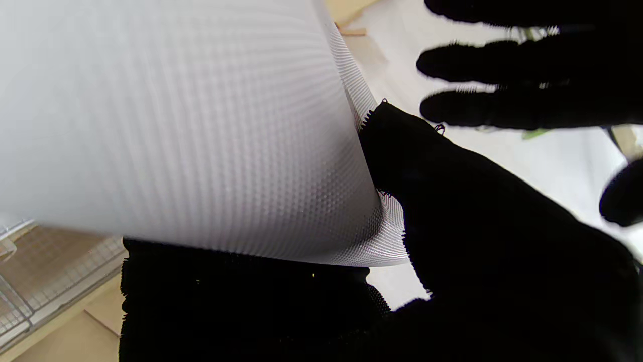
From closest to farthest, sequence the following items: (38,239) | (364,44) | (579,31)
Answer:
(579,31), (38,239), (364,44)

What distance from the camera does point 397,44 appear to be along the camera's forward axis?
695 millimetres

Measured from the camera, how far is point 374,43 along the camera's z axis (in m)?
0.683

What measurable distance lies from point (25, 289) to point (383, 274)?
62.4cm

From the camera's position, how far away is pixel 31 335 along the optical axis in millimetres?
373

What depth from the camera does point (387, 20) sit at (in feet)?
2.287

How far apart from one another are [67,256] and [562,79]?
57.9cm

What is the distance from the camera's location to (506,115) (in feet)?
0.514

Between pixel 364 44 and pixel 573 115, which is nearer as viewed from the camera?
pixel 573 115

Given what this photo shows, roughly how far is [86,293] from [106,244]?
0.074 m

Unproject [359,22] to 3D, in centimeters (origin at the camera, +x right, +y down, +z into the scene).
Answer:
(11.7, -39.7, 67.9)

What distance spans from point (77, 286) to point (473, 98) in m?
0.544

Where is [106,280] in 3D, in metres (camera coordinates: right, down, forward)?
(-0.308, 0.146, 0.406)

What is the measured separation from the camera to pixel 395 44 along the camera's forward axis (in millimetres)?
694

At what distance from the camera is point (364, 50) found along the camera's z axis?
2.212 feet

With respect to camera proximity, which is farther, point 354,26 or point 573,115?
point 354,26

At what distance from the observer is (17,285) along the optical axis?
1.251ft

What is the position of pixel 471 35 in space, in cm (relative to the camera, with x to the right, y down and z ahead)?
(43.4, -40.2, 74.7)

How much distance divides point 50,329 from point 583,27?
24.62 inches

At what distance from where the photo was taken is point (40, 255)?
392mm

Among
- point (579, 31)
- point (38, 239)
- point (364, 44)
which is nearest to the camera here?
point (579, 31)

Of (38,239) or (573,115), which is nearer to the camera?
(573,115)

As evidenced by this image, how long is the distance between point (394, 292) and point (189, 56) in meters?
0.670
